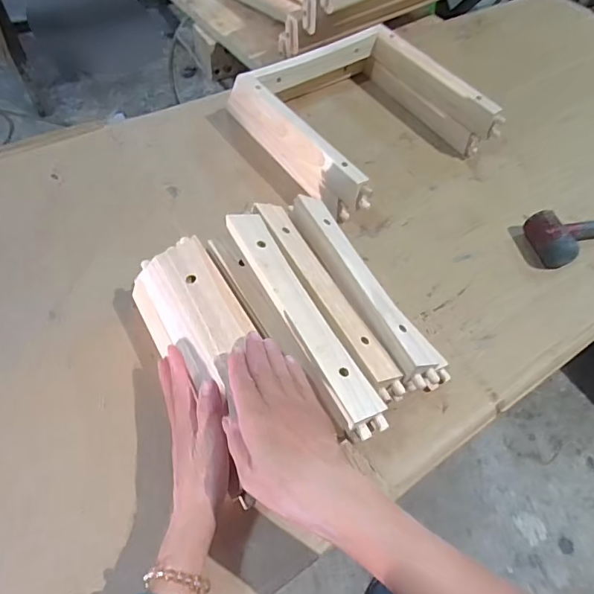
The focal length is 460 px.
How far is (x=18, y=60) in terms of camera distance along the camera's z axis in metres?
1.647

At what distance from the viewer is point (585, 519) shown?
1192mm

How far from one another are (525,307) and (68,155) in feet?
2.215

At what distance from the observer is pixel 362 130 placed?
75.2 centimetres

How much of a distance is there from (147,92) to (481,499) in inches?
74.53

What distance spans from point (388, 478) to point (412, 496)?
833mm

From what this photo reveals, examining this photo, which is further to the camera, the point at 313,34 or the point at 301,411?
the point at 313,34

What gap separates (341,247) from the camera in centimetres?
51.8

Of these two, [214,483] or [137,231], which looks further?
[137,231]

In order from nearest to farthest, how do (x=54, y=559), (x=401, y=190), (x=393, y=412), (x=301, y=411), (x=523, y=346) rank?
1. (x=301, y=411)
2. (x=54, y=559)
3. (x=393, y=412)
4. (x=523, y=346)
5. (x=401, y=190)

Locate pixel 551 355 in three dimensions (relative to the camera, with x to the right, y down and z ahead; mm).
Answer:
(308, 71, 563)

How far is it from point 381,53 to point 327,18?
107mm

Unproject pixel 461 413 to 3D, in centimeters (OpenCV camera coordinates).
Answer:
(18.2, 12.9, 51.2)

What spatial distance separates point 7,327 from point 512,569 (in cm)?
122.9

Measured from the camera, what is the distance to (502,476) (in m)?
1.236

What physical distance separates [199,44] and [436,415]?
908mm

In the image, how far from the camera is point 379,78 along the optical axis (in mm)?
820

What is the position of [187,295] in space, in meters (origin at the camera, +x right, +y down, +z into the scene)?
(-0.108, -0.002, 0.454)

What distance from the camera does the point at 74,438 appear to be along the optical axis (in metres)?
0.468

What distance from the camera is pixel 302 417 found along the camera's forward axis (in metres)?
0.352

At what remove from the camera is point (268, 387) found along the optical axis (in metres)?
0.371

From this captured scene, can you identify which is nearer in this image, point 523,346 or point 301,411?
point 301,411

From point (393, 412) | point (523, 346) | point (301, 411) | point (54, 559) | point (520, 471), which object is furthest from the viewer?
point (520, 471)
